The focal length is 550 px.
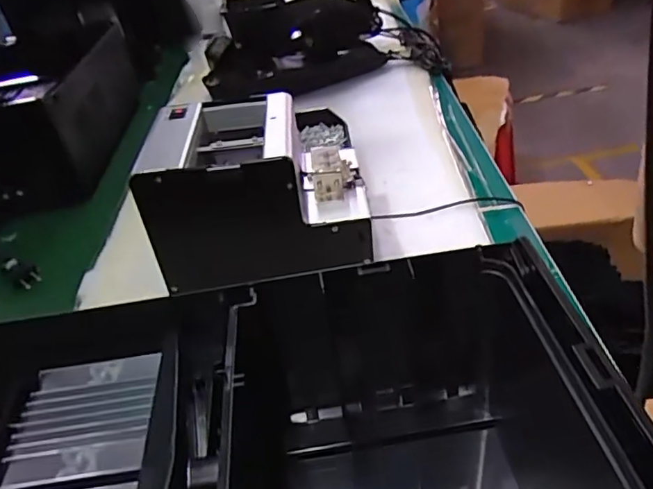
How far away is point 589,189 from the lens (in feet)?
3.77

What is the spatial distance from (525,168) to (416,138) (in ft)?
4.40

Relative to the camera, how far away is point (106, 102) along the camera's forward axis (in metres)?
0.84

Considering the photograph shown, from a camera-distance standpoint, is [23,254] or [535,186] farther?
[535,186]

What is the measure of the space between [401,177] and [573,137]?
1.62 metres

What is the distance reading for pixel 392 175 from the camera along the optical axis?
24.57 inches

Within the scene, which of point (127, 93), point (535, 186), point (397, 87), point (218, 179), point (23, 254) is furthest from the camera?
point (535, 186)

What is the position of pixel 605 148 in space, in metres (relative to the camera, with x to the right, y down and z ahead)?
(0.998, -0.344, 1.928)

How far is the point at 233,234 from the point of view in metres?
0.45

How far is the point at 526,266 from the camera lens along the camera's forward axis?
299mm

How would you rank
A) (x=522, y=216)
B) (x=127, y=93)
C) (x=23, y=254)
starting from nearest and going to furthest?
(x=522, y=216)
(x=23, y=254)
(x=127, y=93)

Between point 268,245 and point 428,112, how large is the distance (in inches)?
16.00

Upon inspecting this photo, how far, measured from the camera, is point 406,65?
2.852 ft

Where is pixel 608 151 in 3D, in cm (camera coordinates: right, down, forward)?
(100.5, -33.3, 192.3)

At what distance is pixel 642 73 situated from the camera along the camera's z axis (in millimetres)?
2326

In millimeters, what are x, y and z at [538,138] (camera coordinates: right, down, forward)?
(780, -393, 1991)

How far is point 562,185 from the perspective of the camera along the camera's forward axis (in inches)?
45.67

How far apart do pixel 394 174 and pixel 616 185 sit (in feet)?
2.43

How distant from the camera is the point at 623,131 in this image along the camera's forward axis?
193.0 centimetres

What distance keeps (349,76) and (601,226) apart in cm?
57.1

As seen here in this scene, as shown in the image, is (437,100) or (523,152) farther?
(523,152)

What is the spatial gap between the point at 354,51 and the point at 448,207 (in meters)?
0.40

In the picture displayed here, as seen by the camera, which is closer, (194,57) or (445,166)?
(445,166)
